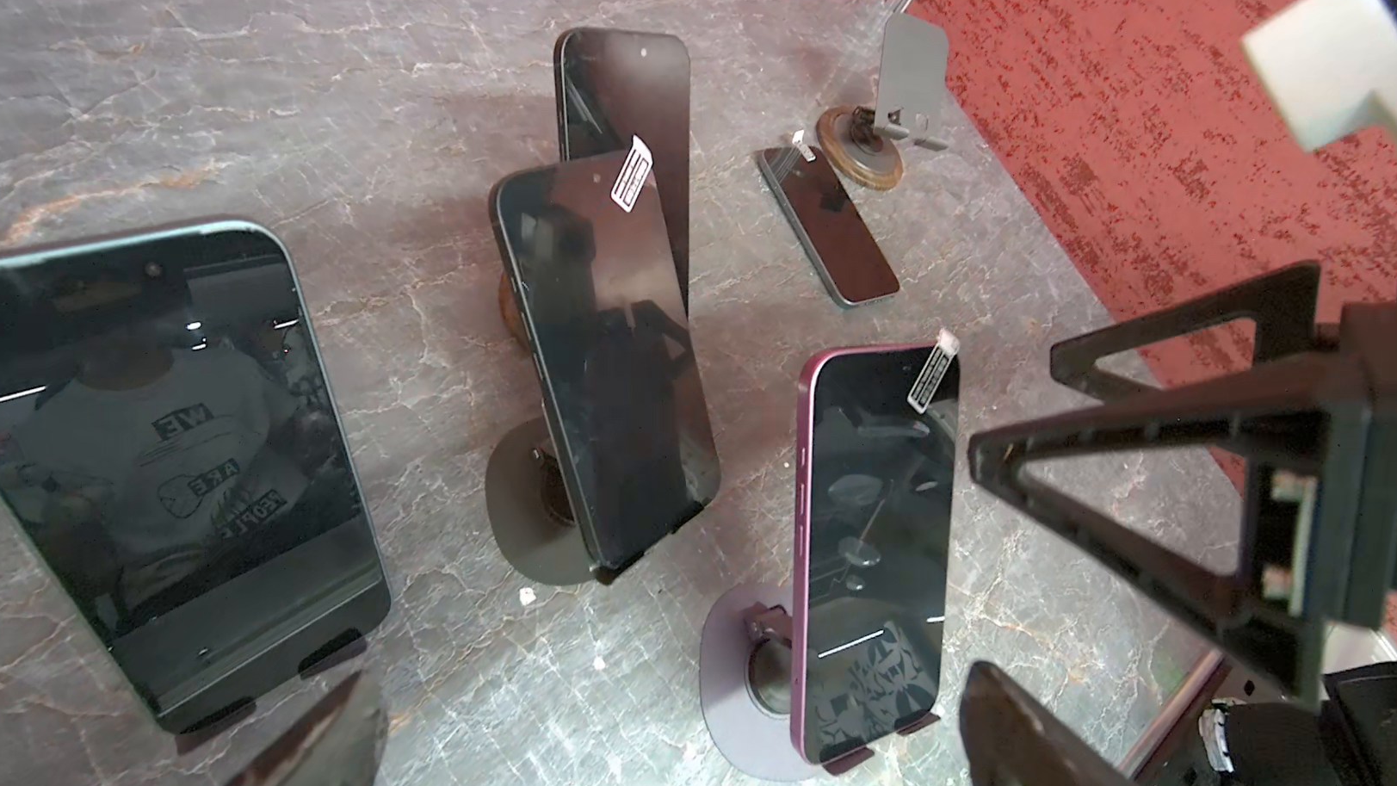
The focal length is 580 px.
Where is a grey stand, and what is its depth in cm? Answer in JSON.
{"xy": [744, 663], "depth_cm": 29.2}
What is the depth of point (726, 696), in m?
0.281
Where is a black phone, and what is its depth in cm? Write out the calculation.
Pixel: (572, 214)
Opposite edges: (564, 163), (656, 541)
Span in pixels = √((656 - 564)² + (541 - 163)²) = 389 px
Actual span ≈ 14.4 cm
Depth = focal length · actual span / span in pixels = 580 · 14.4 / 389 = 21.5 cm
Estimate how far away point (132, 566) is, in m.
0.157
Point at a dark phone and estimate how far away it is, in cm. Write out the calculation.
Pixel: (808, 189)
Opposite edges: (784, 147), (871, 301)
Span in pixels = √((871 - 784)² + (301 - 147)²) = 177 px
Actual span ≈ 14.5 cm
Depth = focal length · actual span / span in pixels = 580 · 14.5 / 177 = 47.5 cm
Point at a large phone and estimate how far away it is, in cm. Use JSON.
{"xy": [120, 368], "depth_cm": 14.0}
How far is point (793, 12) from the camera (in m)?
0.643
